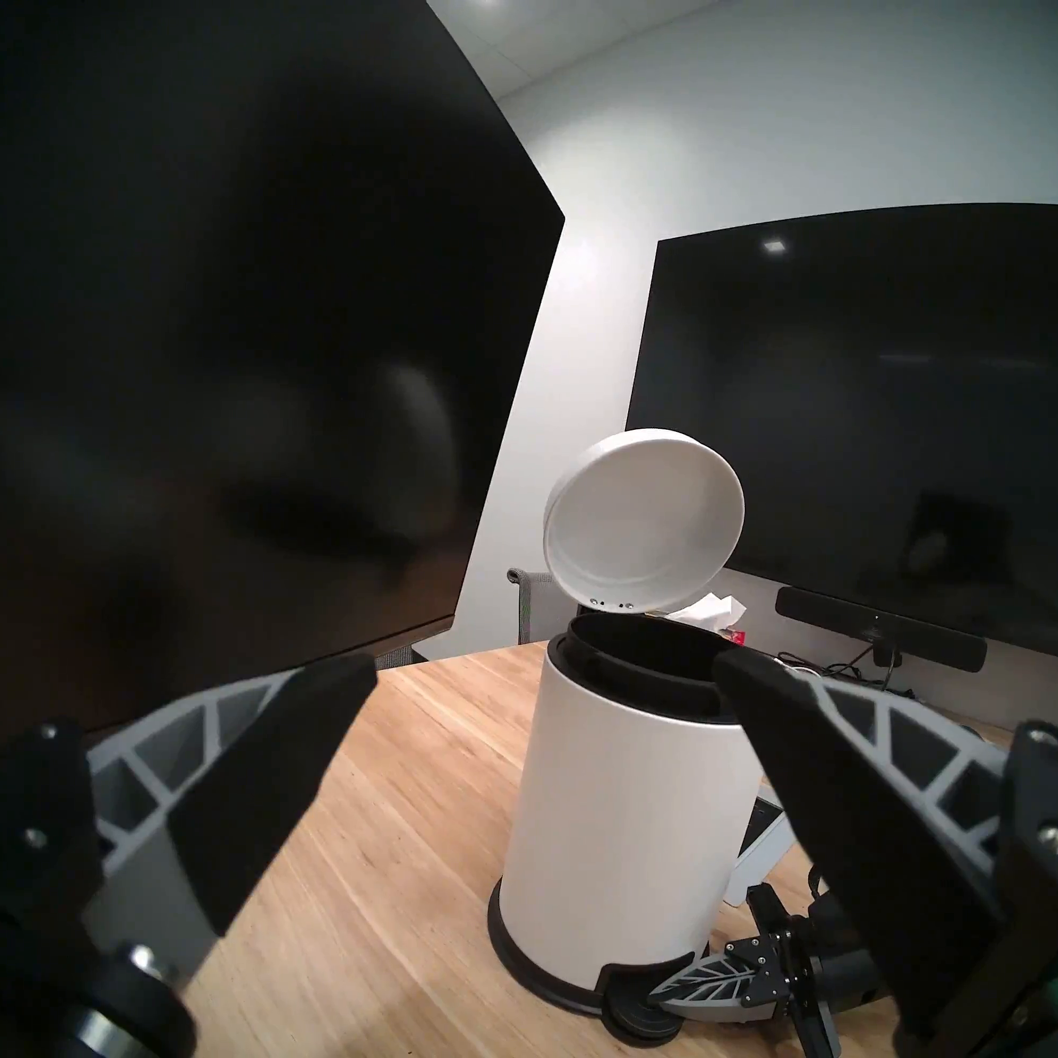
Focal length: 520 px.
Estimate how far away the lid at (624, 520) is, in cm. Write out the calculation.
Real size ≈ 17.4 cm
Endpoints: (544, 520), (743, 520)
Size in the image = 743 - 544 = 199 px
Depth = focal length · real size / size in the image = 520 · 17.4 / 199 = 45.5 cm
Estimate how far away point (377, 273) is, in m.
0.24
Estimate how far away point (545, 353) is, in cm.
203.4
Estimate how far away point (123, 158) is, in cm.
12.3
